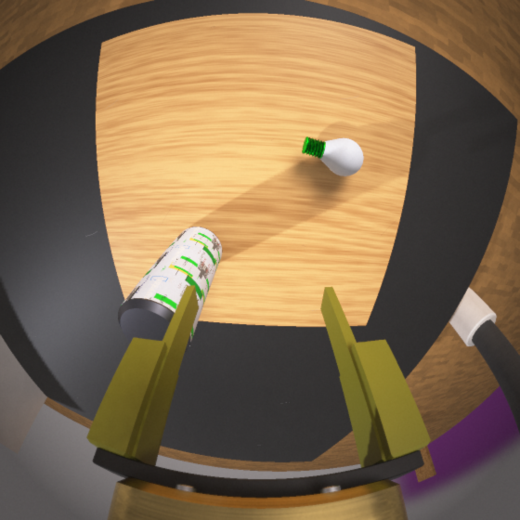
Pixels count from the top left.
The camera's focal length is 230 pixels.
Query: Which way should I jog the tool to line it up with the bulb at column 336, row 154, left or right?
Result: Right
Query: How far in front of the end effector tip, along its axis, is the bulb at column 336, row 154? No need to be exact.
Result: 9 centimeters
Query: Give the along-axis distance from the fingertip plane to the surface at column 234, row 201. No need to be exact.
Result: 12 centimeters
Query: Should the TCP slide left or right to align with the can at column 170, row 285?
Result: Left
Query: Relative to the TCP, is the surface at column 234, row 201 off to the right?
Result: No
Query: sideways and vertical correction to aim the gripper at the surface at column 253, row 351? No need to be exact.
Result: Left 1 centimeter / down 20 centimeters
